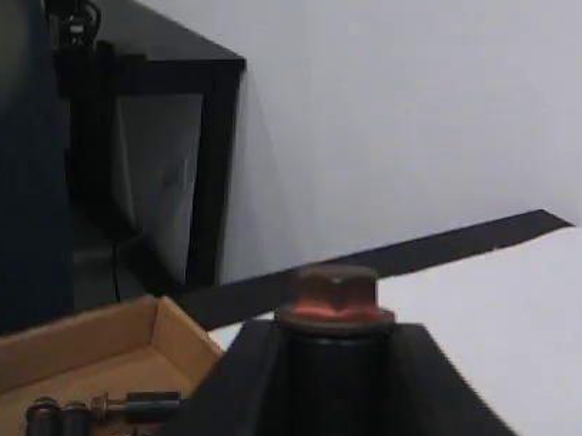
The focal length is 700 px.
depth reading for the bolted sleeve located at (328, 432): 110 millimetres
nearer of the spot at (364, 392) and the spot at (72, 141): the spot at (364, 392)
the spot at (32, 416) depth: 448 millimetres
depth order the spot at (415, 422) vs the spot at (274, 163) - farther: the spot at (274, 163)
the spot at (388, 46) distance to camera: 1068 millimetres
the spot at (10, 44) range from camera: 978 millimetres
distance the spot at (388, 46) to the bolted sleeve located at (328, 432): 1013 millimetres
